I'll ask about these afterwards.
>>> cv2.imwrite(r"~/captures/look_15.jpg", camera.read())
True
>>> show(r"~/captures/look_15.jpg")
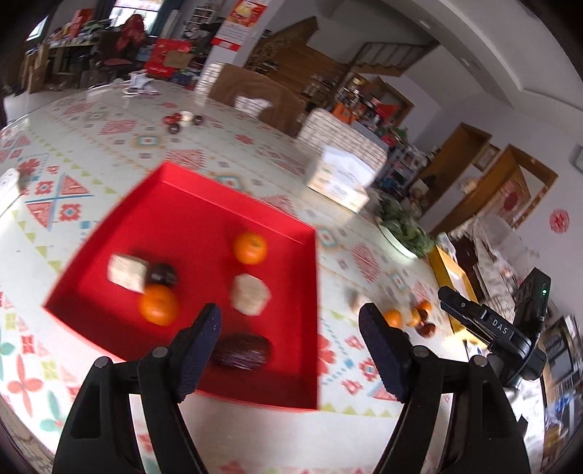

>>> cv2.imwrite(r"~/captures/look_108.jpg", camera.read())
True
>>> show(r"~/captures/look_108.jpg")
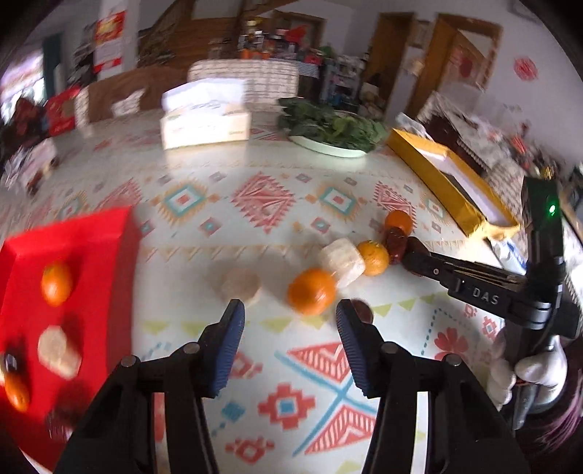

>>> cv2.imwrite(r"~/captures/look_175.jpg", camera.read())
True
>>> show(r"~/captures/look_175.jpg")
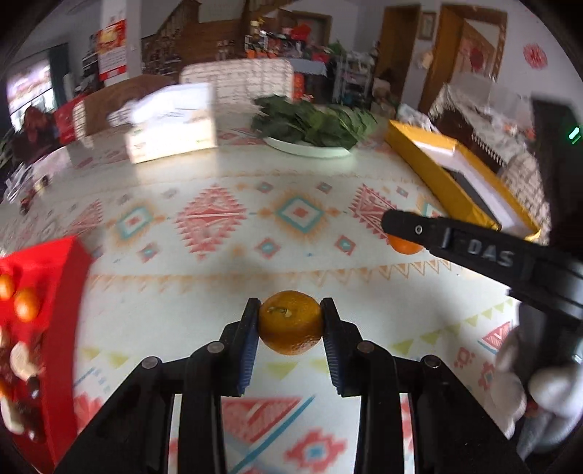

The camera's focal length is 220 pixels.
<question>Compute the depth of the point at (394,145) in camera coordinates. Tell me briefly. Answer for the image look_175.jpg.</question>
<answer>It's about 14.4 inches away.</answer>
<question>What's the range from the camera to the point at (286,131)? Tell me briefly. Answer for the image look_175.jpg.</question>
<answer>The depth is 11.4 inches.</answer>
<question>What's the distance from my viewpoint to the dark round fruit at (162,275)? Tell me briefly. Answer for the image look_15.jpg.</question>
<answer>Approximately 6.7 inches.</answer>
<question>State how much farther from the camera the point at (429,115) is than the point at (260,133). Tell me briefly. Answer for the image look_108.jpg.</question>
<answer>It's 37.1 inches farther away.</answer>
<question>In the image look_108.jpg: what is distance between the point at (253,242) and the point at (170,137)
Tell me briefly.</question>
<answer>9.3 inches or so.</answer>
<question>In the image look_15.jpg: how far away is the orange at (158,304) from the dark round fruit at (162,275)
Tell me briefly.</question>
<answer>Straight line: 1.2 inches.</answer>
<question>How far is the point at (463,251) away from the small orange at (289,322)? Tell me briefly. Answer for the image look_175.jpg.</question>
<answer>3.2 inches or so.</answer>
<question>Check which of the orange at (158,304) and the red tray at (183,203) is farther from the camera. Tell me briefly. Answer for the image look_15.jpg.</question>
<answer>It's the red tray.</answer>
